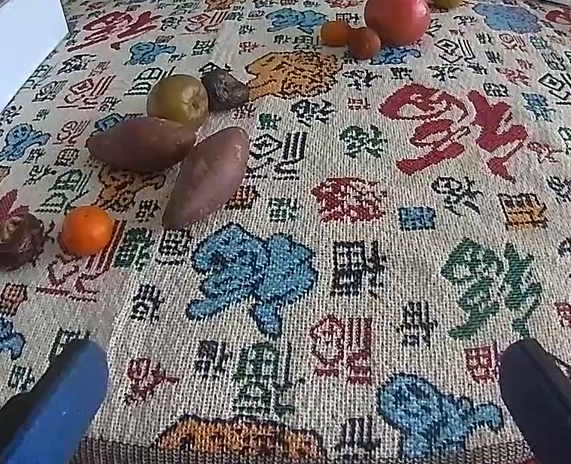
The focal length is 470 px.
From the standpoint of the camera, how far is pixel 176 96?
0.33m

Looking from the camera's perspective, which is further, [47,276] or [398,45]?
[398,45]

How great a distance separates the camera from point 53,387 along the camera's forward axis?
86mm

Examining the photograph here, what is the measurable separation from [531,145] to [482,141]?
0.138 ft

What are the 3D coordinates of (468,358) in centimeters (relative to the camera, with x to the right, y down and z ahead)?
(9.2, 6.5, 21.7)

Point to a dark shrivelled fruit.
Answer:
(224, 88)

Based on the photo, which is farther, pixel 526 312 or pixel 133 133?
pixel 133 133

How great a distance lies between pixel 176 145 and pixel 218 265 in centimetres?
9.6

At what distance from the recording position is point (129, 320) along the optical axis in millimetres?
245

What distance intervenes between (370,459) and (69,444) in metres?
0.14

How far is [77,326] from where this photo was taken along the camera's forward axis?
0.807 feet

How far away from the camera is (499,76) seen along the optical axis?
0.39 m

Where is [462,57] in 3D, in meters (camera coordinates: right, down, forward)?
(0.178, -0.175, 0.422)

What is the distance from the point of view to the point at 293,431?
7.87 inches

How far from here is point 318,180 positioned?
312 millimetres

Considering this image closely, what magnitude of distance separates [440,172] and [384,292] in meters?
0.11

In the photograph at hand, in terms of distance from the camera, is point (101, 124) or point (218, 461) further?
point (101, 124)

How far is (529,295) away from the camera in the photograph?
0.773ft
